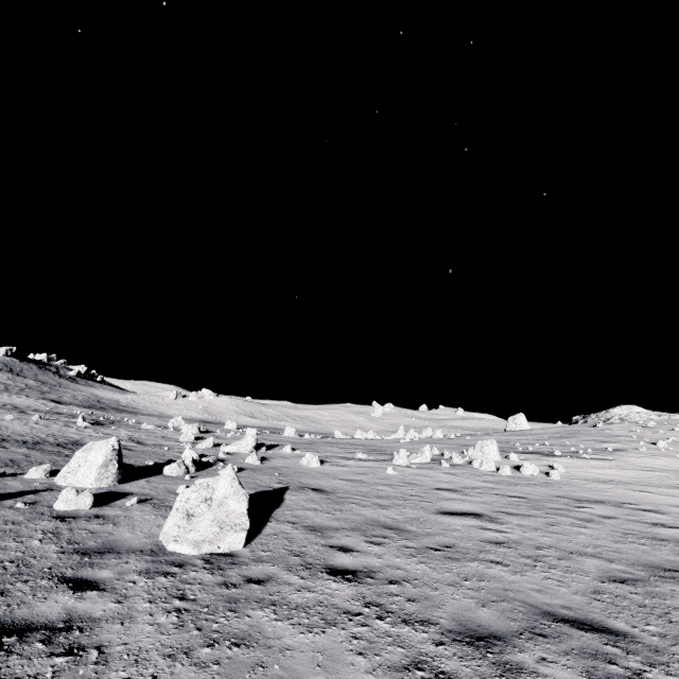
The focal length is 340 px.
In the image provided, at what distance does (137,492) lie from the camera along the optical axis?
9359 mm

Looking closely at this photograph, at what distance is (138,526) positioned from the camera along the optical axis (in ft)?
22.5

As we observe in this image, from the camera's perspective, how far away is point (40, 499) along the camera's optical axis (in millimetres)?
8039

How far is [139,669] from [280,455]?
1685 centimetres

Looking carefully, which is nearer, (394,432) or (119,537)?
(119,537)

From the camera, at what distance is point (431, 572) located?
5879 mm

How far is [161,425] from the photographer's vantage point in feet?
106

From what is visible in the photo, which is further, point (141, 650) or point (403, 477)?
point (403, 477)

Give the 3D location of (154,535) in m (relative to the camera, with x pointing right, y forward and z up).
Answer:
(-3.54, 6.50, -3.75)

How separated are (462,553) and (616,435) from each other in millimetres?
32950

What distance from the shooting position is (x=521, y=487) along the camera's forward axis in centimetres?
1370

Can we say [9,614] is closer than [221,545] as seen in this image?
Yes

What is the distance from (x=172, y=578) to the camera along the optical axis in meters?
4.95

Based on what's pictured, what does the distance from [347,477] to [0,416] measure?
26701 mm

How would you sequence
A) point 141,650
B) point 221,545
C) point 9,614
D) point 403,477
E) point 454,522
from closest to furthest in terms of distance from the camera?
point 141,650 → point 9,614 → point 221,545 → point 454,522 → point 403,477

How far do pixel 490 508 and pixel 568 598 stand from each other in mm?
5388

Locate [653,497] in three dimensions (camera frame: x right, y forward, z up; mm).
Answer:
(12062, 13062, -6062)

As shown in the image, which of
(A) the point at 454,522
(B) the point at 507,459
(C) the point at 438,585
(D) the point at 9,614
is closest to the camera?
(D) the point at 9,614

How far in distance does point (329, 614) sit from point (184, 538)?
3.13m

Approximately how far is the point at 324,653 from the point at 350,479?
10.4m

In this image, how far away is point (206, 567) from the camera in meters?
5.40

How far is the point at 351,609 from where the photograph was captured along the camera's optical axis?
15.0 feet

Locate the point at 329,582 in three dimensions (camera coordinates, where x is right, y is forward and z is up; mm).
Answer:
(-155, 5227, -3748)
